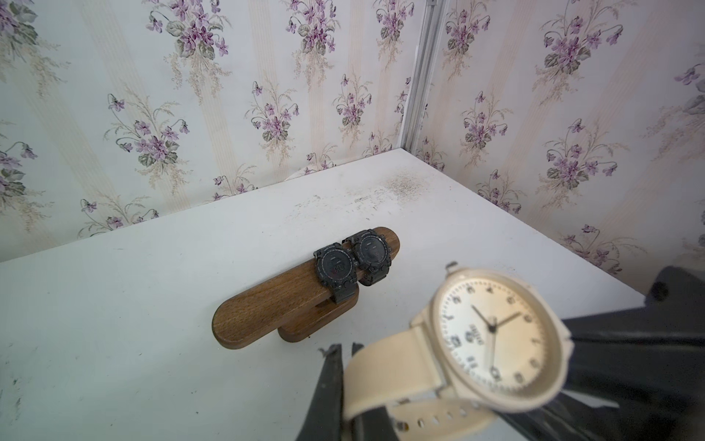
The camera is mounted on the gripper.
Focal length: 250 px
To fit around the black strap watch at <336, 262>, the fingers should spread 2.0 inches.
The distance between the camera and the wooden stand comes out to 11.0 inches.
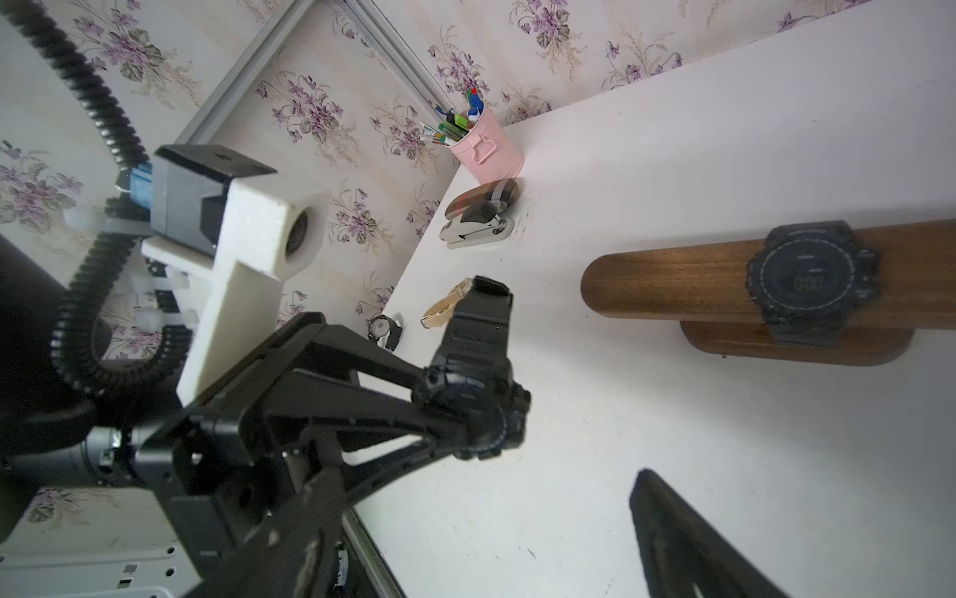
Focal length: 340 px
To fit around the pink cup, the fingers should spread 4.2 inches.
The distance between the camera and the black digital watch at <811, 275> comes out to 7.3 inches.
